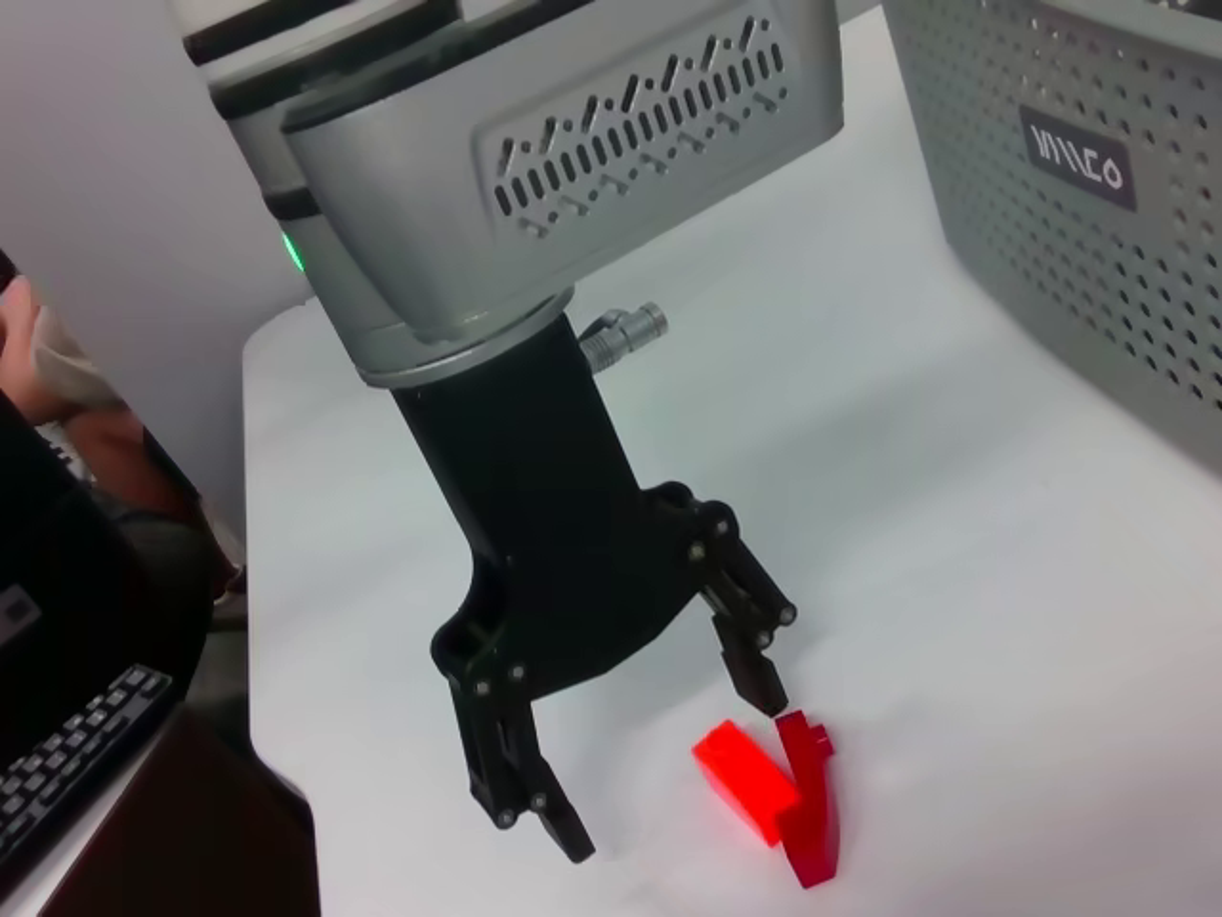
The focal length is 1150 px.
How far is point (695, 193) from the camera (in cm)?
22.9
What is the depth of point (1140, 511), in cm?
37.0
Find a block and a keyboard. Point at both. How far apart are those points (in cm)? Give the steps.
Block: at (736, 765), depth ≈ 34.2 cm
Keyboard: at (44, 784), depth ≈ 79.3 cm
Difference in the image plane ≈ 44.4 cm
Depth difference = 79.3 - 34.2 = 45.1 cm
Distance = √(difference in the image plane² + depth difference²) = √(44.4² + 45.1²) = 63.3 cm
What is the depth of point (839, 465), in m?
0.441
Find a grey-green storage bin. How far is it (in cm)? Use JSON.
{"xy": [1066, 115], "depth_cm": 33.3}
